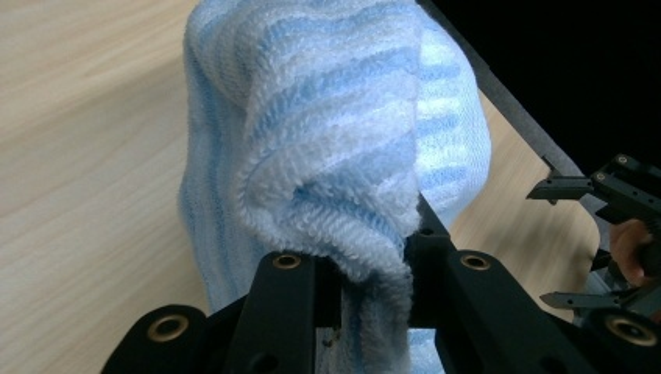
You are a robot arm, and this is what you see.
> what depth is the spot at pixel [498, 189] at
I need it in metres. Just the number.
0.34
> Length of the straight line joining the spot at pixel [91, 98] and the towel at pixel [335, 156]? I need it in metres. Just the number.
0.22
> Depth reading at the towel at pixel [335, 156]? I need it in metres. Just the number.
0.07
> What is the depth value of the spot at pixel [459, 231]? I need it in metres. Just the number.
0.30
